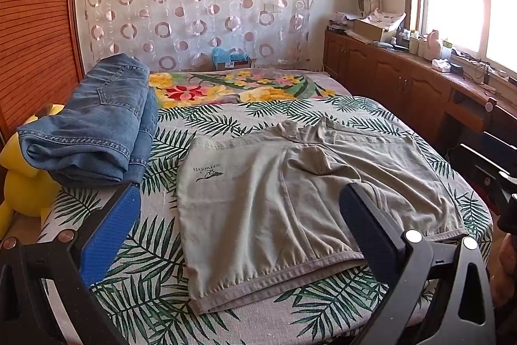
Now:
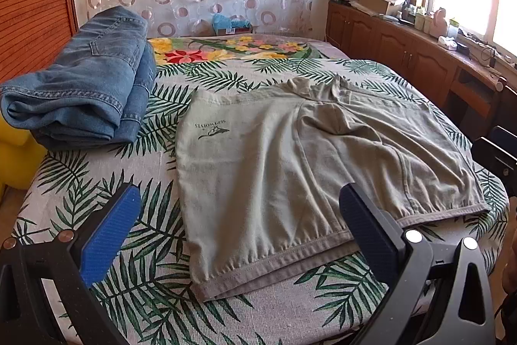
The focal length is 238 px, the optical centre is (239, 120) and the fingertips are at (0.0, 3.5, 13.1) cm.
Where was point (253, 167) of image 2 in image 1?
[242, 206]
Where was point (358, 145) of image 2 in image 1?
[337, 184]
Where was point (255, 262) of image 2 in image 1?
[241, 283]
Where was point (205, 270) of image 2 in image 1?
[200, 289]
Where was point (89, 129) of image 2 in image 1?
[101, 172]
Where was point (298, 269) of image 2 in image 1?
[277, 290]
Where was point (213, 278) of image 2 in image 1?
[207, 296]
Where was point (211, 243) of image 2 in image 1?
[206, 268]
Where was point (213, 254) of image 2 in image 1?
[208, 277]
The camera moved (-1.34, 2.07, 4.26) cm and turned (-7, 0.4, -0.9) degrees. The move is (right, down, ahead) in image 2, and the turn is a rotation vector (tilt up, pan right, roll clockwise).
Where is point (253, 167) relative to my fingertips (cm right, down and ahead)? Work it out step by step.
Match in image 1: (242, 206)
Lens distortion: small
Corrected for the turn = (242, 206) rotated by (7, -0.4, 0.9) degrees = (239, 174)
Parallax in x = 239 - 253 = -14 px
Pixels from centre = 239 - 239 = 0 px
Depth = (focal length × move right - pixels from centre × move ahead) / parallax = (238 × (-1.34) - 0 × 4.26) / (-14) = (-318.92 - 0) / (-14) = -318.92 / (-14) = 22.8 cm
Right of the camera = (x - centre x) × depth / focal length = (253 - 239) × 22.8 / 238 = 1.3 cm
Down from the camera = (y - centre y) × depth / focal length = (167 - 120) × 22.8 / 238 = 4.5 cm
From the fingertips = (right, down, depth) - fingertips = (1.3, 4.5, 22.8) - (0.0, 3.5, 13.1) = (1.3, 1.0, 9.7) cm
Between the fingers? no
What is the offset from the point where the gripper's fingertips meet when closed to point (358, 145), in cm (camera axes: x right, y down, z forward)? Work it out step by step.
Match in image 1: (337, 184)
Lens distortion: too large to triangulate
Depth by eye ≈ 25.1 cm
Right of the camera ≈ 13.8 cm
Down from the camera ≈ 2.9 cm
From the fingertips = (right, down, depth) - fingertips = (13.8, 2.9, 25.1) - (0.0, 3.5, 13.1) = (13.8, -0.6, 12.0) cm
Between the fingers? no
